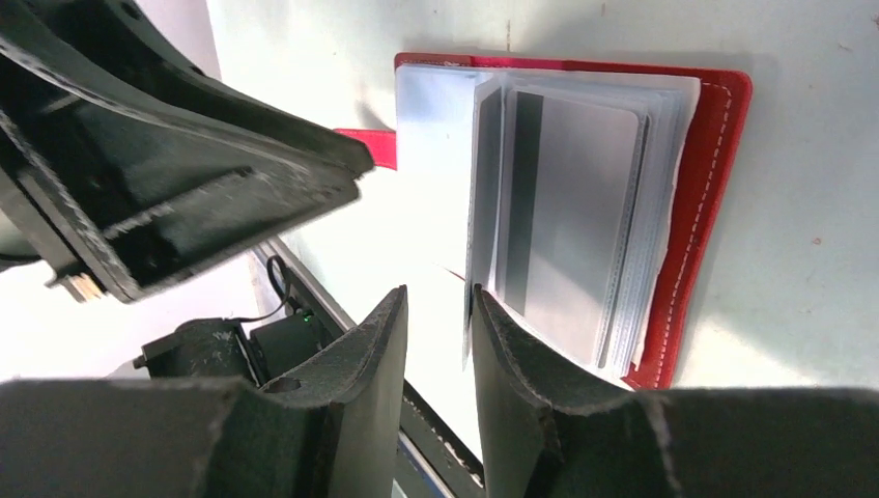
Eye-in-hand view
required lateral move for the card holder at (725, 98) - Right
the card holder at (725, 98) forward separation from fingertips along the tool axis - 14 mm
